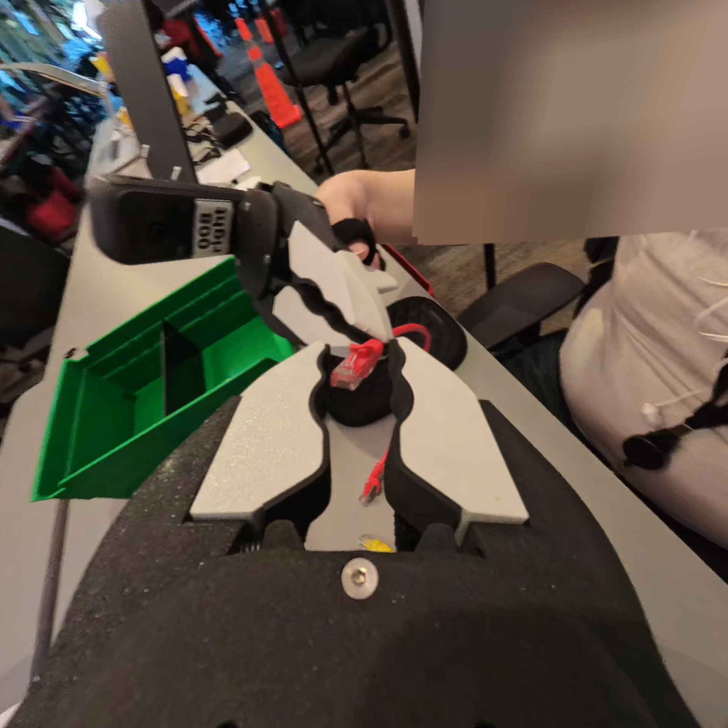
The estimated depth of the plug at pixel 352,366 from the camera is 14 centimeters.
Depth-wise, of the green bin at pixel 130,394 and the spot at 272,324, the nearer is the spot at 272,324.
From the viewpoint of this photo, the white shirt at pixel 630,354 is 30 centimeters away.
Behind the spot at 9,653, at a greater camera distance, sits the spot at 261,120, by 187 centimeters.
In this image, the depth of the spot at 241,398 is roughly 9 centimeters.
